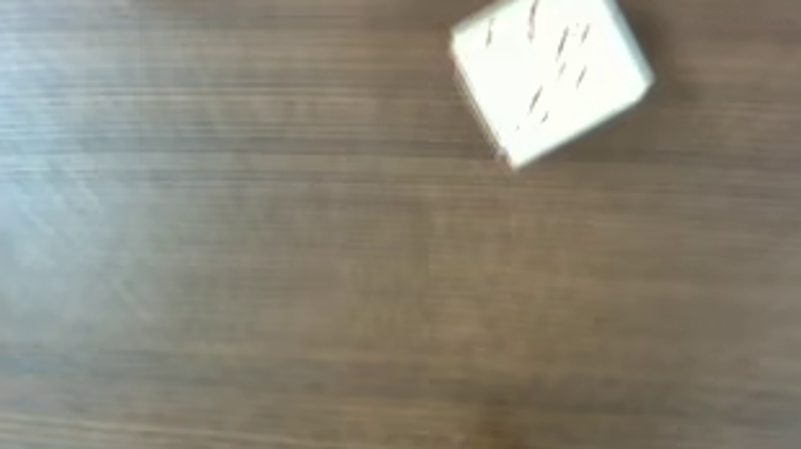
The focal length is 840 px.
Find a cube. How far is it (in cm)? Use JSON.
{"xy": [549, 60], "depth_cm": 17.1}
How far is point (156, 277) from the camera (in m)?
0.221
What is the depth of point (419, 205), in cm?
20.9
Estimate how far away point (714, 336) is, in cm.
20.5
